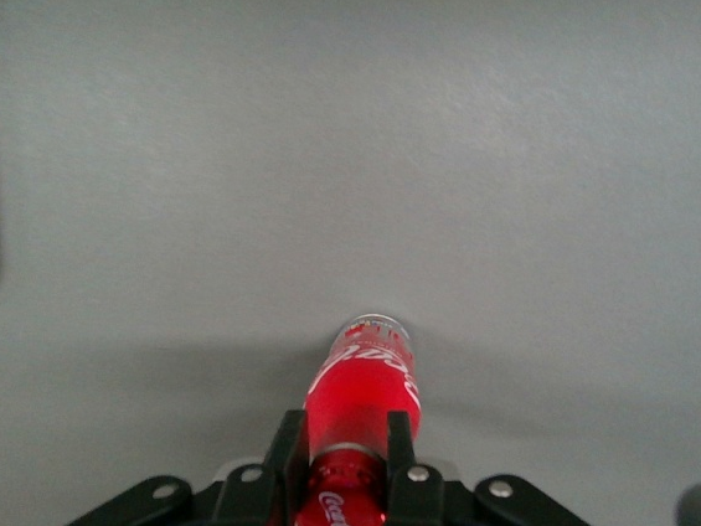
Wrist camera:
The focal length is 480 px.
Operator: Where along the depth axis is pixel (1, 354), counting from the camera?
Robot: 339 mm
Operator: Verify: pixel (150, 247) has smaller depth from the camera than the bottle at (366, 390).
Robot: no
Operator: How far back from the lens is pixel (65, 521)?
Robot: 344 mm
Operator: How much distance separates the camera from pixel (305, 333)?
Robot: 321 mm
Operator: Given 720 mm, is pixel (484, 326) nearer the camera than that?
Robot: yes
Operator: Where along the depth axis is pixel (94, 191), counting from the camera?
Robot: 326 mm
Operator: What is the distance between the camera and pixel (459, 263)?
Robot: 309 mm
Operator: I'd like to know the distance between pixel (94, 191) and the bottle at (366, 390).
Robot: 251 mm
